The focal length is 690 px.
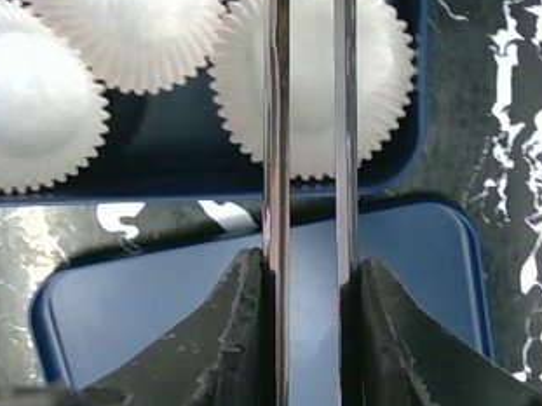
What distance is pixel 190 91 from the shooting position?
26.7cm

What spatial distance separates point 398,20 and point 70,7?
0.381ft

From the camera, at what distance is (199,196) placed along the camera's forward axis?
0.222 meters

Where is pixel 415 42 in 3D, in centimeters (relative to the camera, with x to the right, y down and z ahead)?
(4.9, -5.5, 22.8)

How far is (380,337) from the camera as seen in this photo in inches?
3.74

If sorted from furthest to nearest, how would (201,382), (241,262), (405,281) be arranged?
(405,281), (241,262), (201,382)

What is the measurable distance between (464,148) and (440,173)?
14 mm

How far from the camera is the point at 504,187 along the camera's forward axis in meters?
0.278

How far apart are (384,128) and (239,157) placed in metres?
0.061

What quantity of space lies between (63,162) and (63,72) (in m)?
0.032

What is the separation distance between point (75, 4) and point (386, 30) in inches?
4.15

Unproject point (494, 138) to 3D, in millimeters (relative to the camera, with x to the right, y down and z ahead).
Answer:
(91, -26, 273)

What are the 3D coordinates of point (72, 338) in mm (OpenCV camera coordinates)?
(-83, 57, 295)

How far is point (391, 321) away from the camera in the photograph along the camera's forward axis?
100 mm

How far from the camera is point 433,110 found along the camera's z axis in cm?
27.0

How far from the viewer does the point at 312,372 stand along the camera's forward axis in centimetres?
29.9

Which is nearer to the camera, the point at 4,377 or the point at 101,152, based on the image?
the point at 101,152

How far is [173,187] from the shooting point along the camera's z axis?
0.240 metres

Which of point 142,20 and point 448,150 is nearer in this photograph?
point 142,20

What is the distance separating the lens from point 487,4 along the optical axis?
260mm

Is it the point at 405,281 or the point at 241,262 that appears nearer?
the point at 241,262

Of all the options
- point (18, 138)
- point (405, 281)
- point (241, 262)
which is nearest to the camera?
point (241, 262)

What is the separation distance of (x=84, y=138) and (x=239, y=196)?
0.064 metres
